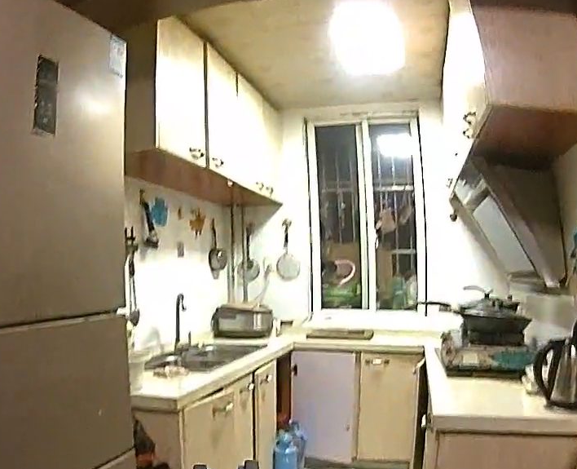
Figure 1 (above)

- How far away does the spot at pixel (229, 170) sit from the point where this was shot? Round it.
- about 2.5 m
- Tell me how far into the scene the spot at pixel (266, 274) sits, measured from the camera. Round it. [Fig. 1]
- about 3.4 m
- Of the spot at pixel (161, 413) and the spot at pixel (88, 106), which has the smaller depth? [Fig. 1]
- the spot at pixel (88, 106)
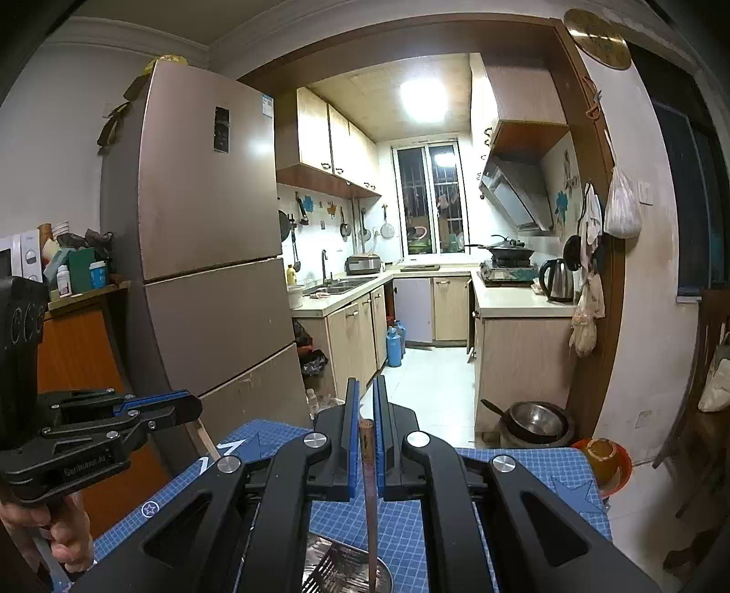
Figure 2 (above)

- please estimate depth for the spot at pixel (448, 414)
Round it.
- about 1.7 m
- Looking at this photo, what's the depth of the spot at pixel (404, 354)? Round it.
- about 2.8 m
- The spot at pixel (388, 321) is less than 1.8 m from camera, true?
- no
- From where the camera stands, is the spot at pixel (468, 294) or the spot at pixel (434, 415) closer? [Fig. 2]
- the spot at pixel (434, 415)
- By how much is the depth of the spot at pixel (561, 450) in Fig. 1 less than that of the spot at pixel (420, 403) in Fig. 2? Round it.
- 0.7 m
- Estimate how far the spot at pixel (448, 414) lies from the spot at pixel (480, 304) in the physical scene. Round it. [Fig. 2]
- about 0.9 m
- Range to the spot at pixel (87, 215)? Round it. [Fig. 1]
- about 1.0 m
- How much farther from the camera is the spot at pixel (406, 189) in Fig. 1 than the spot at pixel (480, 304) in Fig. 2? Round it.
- 2.2 m
